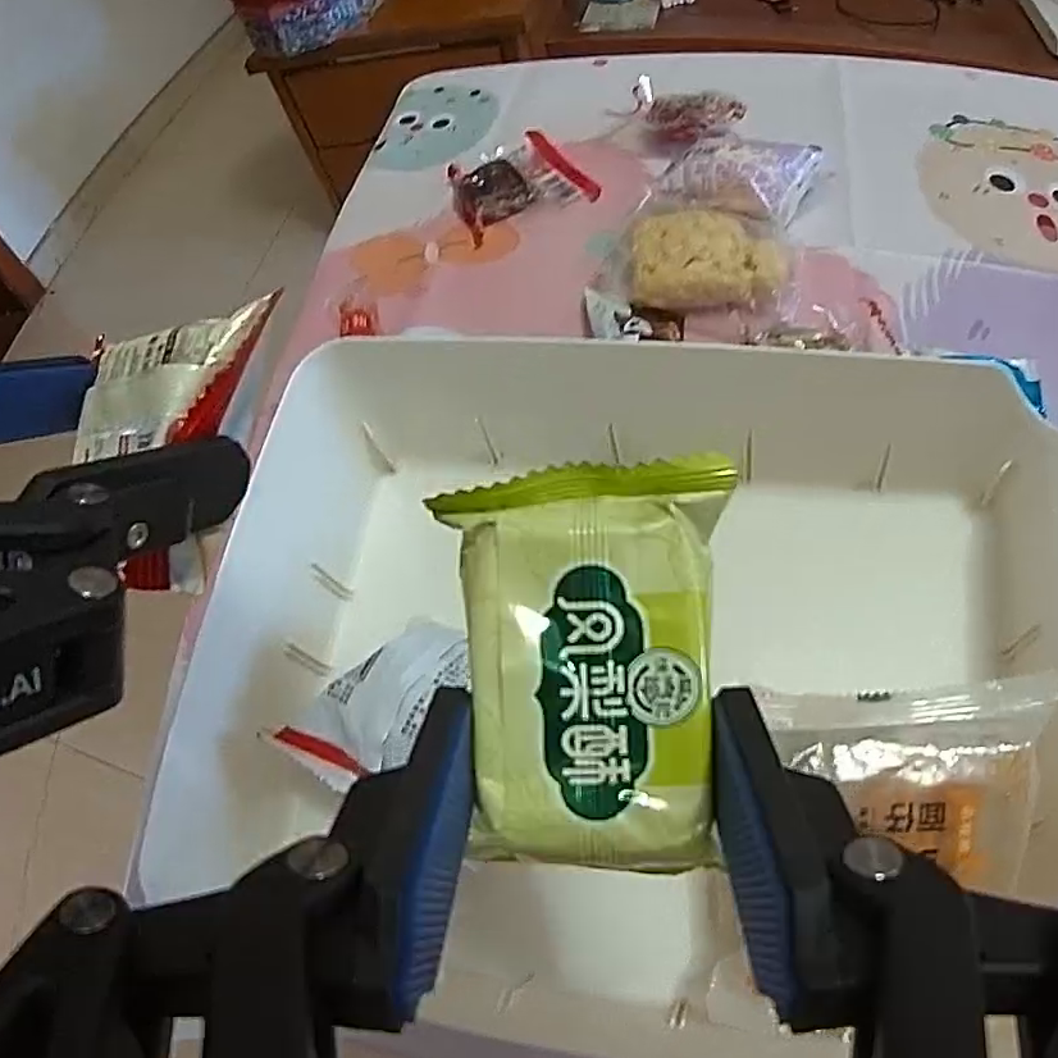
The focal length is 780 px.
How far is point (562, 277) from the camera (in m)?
0.433
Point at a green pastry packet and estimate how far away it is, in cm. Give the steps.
Position in the image: (584, 569)
Opposite edges: (580, 464), (611, 865)
Size in pixels = √((611 − 580)² + (865 − 464)²) = 402 px
True size ≈ 6.2 cm
Depth = focal length × true size ÷ size in pixels = 780 × 6.2 ÷ 402 = 12.0 cm
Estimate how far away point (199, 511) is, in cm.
14.0
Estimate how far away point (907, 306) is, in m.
0.387
